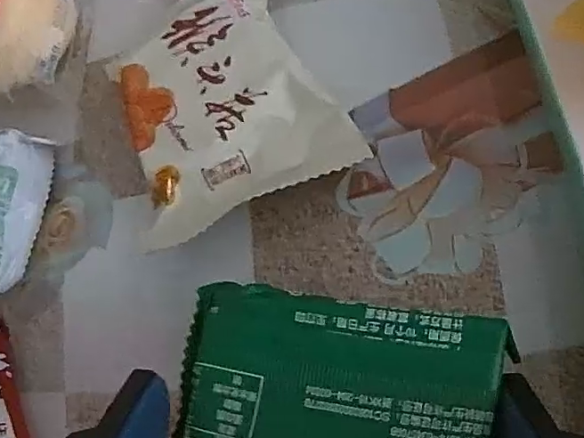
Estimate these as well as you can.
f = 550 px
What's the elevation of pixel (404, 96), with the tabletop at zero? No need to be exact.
roughly 0.00 m
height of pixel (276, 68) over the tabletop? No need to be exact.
roughly 0.02 m
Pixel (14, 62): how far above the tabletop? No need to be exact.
roughly 0.03 m
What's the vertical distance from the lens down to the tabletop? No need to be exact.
roughly 0.14 m
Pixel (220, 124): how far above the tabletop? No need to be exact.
roughly 0.02 m
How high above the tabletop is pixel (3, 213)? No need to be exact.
roughly 0.02 m
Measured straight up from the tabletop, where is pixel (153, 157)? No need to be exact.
roughly 0.02 m
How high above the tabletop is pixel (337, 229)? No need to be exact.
roughly 0.00 m
